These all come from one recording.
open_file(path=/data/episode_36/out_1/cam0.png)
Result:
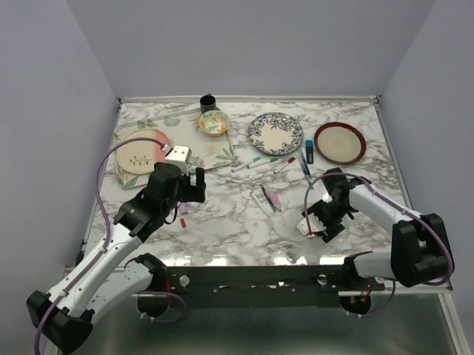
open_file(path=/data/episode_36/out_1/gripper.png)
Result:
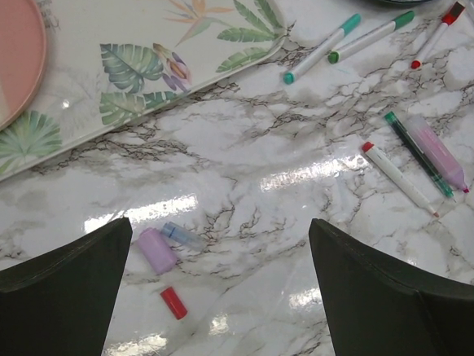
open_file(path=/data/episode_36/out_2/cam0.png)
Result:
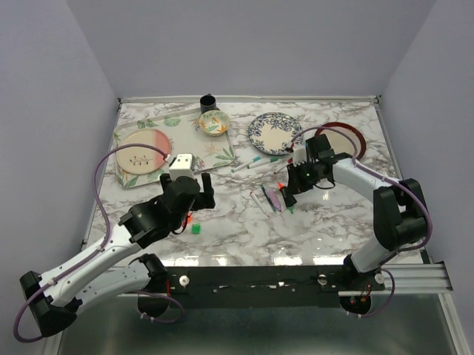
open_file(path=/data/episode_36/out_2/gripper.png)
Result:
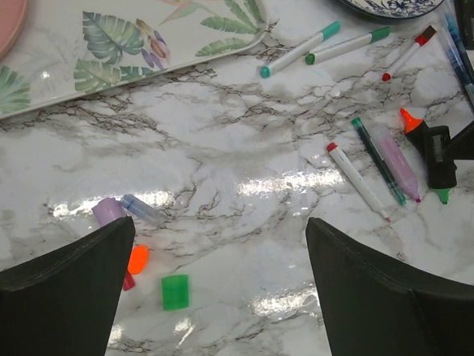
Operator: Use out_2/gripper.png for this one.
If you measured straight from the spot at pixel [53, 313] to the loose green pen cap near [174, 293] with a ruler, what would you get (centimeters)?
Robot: The distance is about 22.9 centimetres.
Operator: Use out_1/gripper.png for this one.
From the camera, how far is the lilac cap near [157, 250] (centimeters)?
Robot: Roughly 29.7 centimetres from the viewpoint.
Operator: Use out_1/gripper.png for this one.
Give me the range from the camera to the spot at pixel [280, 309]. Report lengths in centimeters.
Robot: It's roughly 31.7 centimetres from the lens.
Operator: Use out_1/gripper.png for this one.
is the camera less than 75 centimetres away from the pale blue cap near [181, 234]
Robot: Yes.
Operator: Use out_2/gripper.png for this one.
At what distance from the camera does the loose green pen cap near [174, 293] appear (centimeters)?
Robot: I'd say 30.0 centimetres.
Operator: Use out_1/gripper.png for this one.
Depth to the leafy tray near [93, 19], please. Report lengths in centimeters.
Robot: I'd estimate 34.2 centimetres.
